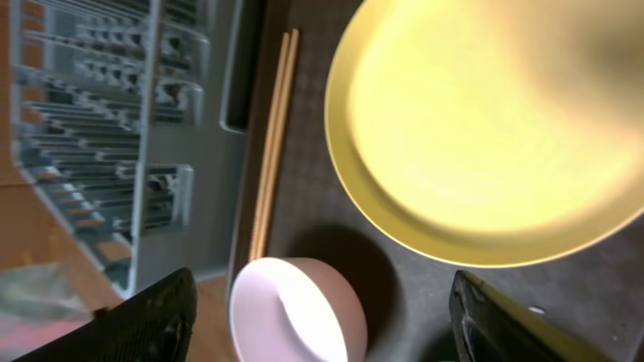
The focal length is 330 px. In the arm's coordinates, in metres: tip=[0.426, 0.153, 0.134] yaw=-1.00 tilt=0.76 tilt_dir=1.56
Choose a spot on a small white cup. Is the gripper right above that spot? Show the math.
Small white cup: at (298, 322)
Spot straight below the gripper: (456, 229)
Error right in the picture ≈ -0.132 m
Error up in the picture ≈ -0.100 m
Picture right, in the arm's axes = (cos(yaw), sin(yaw)) = (cos(-1.00), sin(-1.00)) = (0.540, -0.841)
Picture up, in the arm's axes = (-sin(yaw), cos(yaw)) = (0.841, 0.540)
Move = error right · picture right + error up · picture up = -0.132 · (0.540, -0.841) + (-0.100) · (0.841, 0.540) = (-0.155, 0.057) m
Goal = tip + move = (0.426, 0.153) + (-0.155, 0.057) = (0.271, 0.210) m
Length of the move = √((-0.155)² + 0.057²) = 0.165 m
Lined up (within 0.02 m)? 0.165 ≥ 0.02, so no
